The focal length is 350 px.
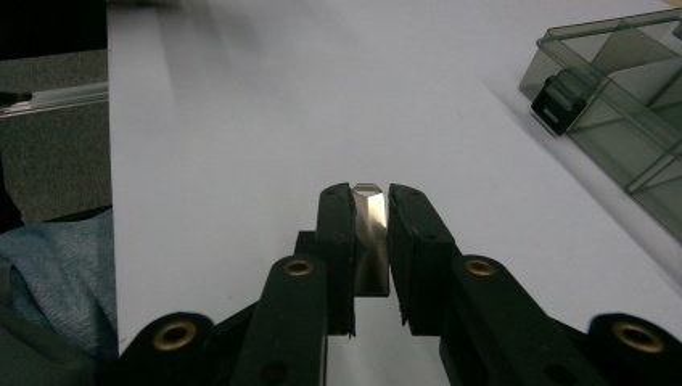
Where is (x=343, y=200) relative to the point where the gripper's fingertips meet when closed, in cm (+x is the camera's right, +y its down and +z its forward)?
(-0.8, -0.4, -1.9)

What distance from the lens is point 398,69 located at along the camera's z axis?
0.246 meters

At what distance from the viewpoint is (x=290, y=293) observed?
0.204ft

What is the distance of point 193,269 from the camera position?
148 mm

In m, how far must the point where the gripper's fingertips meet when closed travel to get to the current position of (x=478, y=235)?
0.081

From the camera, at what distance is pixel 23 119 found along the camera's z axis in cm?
111.2

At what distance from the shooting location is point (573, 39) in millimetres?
220

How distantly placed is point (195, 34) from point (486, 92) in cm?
21.2

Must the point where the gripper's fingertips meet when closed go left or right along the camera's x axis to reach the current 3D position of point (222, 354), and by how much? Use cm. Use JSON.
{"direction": "left", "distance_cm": 3.0}

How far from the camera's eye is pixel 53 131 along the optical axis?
3.600 feet

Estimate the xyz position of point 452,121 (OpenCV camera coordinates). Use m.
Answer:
(0.070, -0.044, 0.217)

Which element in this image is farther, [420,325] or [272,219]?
[272,219]

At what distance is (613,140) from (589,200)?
35 millimetres

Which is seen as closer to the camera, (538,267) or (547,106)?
(538,267)

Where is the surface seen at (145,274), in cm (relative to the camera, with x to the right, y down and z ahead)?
(-8.2, 3.4, 14.6)

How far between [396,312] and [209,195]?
0.103 metres

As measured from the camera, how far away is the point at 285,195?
175mm

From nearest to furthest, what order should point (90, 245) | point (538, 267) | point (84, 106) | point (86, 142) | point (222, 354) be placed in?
point (222, 354) < point (538, 267) < point (90, 245) < point (86, 142) < point (84, 106)

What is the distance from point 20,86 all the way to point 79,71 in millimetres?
180

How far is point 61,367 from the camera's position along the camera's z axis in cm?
18.5

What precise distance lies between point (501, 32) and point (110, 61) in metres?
0.295

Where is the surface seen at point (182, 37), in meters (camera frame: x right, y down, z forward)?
(-0.115, -0.112, 0.252)

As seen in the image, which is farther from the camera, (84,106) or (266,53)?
(84,106)

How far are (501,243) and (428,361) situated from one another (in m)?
0.067

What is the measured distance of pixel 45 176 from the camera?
998 millimetres

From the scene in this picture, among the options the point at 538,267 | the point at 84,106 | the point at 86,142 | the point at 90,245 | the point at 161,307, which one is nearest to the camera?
the point at 161,307

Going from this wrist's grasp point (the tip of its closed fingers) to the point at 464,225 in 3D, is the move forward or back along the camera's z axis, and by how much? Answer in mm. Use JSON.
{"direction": "forward", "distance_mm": 58}
